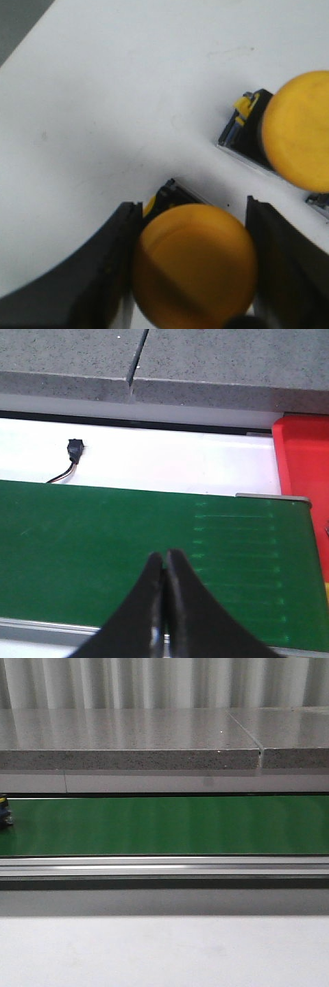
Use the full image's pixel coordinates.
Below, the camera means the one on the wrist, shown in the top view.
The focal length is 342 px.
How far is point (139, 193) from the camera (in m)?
0.172
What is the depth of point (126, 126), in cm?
17.1
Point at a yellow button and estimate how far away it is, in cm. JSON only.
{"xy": [195, 264], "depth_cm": 10.1}
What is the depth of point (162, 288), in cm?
10.0
